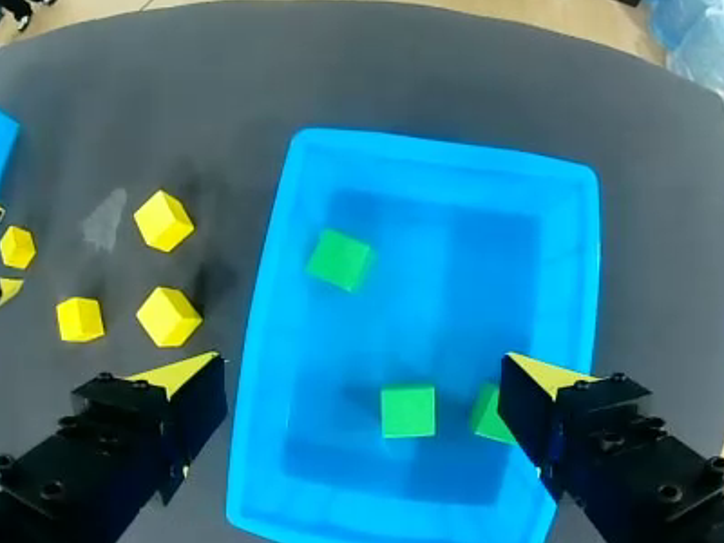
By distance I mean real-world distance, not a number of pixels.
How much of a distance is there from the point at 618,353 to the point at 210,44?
1.441ft

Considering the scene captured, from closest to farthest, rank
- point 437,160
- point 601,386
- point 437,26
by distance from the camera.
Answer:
point 601,386
point 437,160
point 437,26

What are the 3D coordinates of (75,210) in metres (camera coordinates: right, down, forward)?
(-0.284, -0.050, 0.297)

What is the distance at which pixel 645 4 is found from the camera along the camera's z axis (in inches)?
37.12

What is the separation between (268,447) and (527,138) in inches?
10.88

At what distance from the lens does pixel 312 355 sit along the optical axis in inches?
9.72

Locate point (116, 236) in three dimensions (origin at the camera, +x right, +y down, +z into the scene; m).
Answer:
(-0.215, -0.025, 0.285)

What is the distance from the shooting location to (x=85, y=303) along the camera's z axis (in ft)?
0.858

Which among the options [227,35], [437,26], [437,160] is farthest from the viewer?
[227,35]

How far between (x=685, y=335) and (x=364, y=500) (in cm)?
26.8

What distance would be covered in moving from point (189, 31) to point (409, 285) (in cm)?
33.6

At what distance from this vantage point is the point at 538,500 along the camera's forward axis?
0.158 m

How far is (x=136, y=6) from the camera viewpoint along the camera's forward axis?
4.165 feet

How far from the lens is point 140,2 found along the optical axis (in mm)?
1271

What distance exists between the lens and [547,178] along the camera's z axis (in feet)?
0.585

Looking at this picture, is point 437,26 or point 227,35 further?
point 227,35

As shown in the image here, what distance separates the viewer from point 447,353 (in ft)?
0.778

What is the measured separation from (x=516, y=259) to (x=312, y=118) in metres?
0.182

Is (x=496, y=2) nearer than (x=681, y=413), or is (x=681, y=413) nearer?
(x=681, y=413)

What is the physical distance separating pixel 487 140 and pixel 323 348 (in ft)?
0.610

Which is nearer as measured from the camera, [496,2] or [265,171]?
[265,171]

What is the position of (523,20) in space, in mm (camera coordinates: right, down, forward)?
(554, -845, 1016)

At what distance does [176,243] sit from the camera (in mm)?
271
